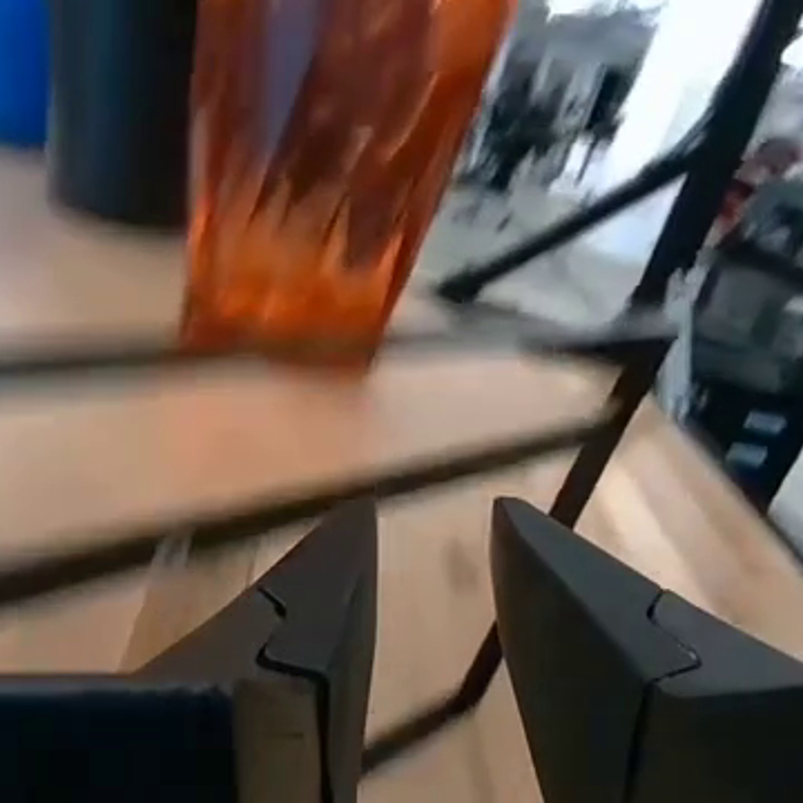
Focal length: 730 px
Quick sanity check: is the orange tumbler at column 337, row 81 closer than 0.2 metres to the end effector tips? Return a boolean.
True
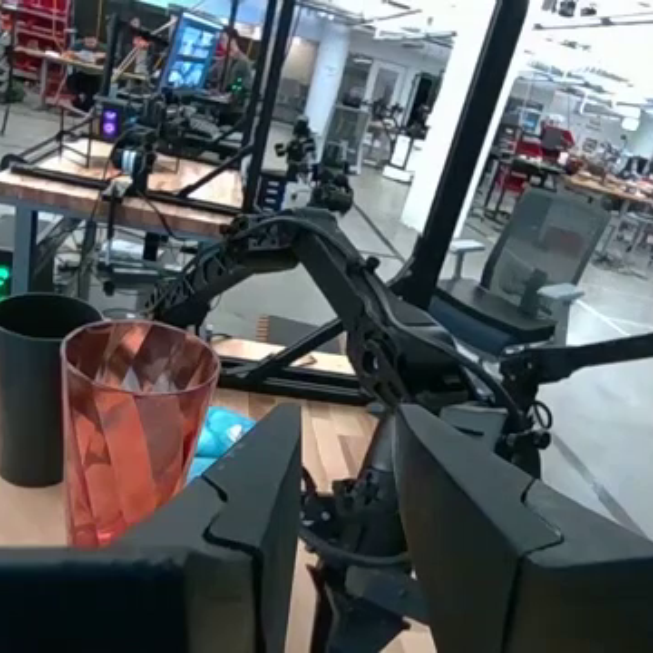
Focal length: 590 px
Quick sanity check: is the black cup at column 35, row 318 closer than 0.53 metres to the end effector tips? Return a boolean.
True
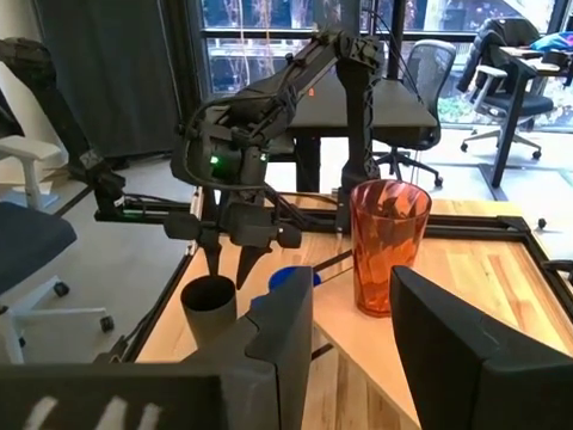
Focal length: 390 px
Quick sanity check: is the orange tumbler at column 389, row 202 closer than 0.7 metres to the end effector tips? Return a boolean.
True
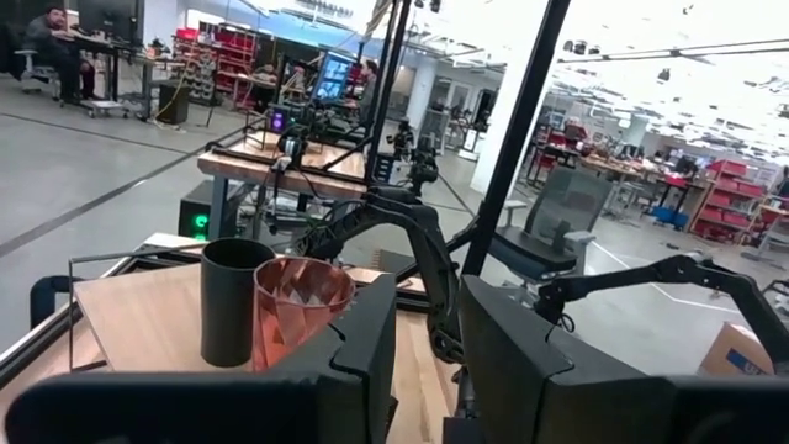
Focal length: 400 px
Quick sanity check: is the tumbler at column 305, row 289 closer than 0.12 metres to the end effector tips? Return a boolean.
False
